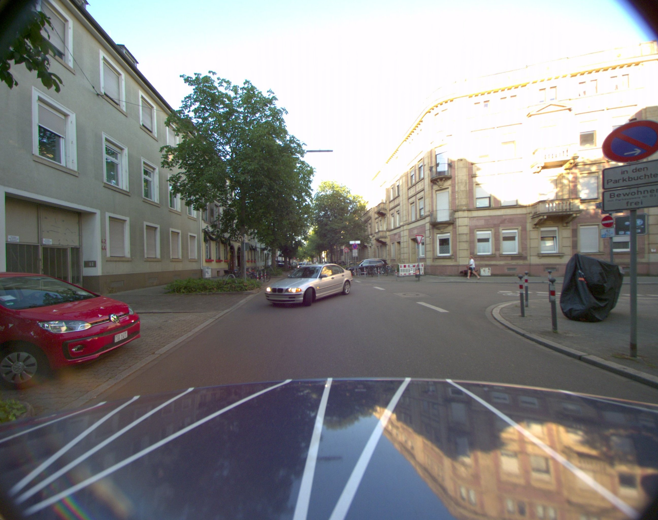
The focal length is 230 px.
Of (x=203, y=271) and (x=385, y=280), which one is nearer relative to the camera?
(x=385, y=280)

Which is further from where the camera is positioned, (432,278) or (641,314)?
(432,278)

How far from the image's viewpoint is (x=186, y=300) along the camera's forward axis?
1031 centimetres

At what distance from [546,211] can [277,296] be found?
18.4 metres

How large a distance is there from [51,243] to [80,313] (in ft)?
28.9

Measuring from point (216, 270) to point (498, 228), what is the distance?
2525cm

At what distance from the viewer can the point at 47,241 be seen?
8.88 meters

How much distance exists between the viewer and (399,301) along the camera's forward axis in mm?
8894

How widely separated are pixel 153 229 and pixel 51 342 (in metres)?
13.7

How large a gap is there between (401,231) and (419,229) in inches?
149

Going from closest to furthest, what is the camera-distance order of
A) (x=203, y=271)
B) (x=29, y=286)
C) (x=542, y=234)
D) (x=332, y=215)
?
(x=29, y=286) < (x=542, y=234) < (x=203, y=271) < (x=332, y=215)

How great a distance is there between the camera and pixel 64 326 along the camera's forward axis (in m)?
3.26

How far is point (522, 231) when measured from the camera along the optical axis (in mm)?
16739

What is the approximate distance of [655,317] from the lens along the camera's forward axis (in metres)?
6.01

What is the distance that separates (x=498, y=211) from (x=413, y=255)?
8209 millimetres

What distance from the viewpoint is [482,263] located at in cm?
1743

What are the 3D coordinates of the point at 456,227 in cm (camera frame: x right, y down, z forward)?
(979, -271, 1793)

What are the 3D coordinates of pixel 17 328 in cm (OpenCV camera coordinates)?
(-399, 84, 295)

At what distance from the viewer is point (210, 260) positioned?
858 inches

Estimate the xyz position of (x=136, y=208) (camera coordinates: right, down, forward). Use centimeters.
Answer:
(-1067, -298, 1274)

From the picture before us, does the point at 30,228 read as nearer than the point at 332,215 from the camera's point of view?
Yes

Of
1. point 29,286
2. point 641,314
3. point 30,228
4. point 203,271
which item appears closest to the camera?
point 29,286

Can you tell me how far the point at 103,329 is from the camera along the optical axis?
361cm
